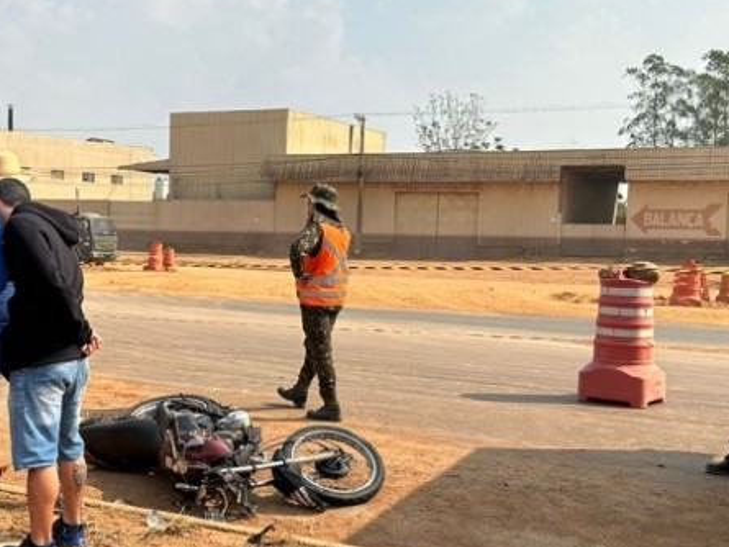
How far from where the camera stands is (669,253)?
4748 cm

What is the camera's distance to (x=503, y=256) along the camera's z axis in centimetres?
5019

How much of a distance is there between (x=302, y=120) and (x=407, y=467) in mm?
54167

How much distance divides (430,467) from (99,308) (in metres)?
13.2

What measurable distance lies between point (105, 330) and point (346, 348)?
377cm

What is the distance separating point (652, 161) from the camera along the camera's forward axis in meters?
48.5

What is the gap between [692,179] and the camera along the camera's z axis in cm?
4783

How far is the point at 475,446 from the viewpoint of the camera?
7977 millimetres

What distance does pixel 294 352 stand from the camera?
13506 millimetres

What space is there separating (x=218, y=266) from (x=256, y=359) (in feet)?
94.0

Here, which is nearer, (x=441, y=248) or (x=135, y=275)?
(x=135, y=275)

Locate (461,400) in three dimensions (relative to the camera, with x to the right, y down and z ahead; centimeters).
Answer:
(94, 126, 1026)

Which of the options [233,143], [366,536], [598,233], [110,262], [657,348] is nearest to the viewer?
[366,536]

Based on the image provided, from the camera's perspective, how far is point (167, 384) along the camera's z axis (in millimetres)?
10194

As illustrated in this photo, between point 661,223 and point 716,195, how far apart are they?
260 cm

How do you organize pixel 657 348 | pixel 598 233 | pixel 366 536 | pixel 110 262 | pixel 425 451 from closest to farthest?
pixel 366 536
pixel 425 451
pixel 657 348
pixel 110 262
pixel 598 233

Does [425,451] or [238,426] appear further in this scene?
[425,451]

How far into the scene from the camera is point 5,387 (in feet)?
30.3

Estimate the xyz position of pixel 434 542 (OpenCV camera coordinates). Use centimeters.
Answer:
(36, 142, 544)

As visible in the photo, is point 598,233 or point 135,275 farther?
point 598,233

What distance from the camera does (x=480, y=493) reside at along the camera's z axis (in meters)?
6.47

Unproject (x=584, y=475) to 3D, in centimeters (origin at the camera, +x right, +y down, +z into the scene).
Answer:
(148, 138, 716)

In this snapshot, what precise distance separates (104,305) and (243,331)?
5.05 metres
